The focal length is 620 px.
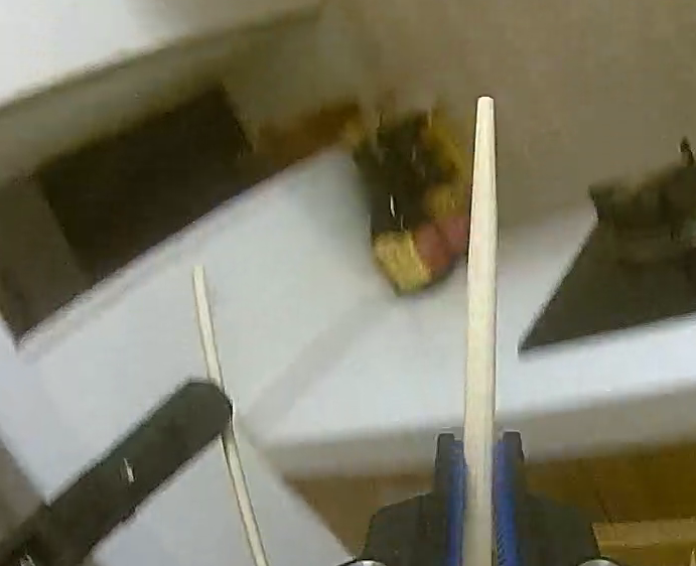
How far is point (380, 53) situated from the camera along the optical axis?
1.08 meters

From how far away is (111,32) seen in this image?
0.74 meters

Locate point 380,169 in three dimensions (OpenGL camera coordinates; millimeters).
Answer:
(46, 173, -940)

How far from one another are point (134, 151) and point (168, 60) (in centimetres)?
29.3

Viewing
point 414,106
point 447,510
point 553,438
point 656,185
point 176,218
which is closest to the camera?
point 447,510

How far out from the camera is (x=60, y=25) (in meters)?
0.69

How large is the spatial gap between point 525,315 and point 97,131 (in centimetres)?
81.8

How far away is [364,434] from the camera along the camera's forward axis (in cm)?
61.3

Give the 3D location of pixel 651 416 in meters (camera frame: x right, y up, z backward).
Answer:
(0.219, -0.098, -0.408)

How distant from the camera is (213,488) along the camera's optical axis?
69.9 cm

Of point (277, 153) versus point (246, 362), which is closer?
point (246, 362)

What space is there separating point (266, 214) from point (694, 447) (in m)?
0.64

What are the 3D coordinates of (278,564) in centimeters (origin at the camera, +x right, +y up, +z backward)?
(-10.0, -34.8, -72.3)

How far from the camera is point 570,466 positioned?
0.49 m

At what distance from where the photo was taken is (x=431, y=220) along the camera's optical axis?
0.94m

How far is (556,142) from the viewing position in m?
0.97

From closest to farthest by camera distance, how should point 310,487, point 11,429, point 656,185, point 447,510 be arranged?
point 447,510 → point 11,429 → point 656,185 → point 310,487

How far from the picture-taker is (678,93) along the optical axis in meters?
0.81

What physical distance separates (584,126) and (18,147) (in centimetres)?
88.0

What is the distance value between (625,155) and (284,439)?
0.67 meters

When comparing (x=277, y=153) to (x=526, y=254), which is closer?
(x=526, y=254)

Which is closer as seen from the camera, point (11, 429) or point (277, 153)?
point (11, 429)

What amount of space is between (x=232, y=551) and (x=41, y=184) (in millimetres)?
702
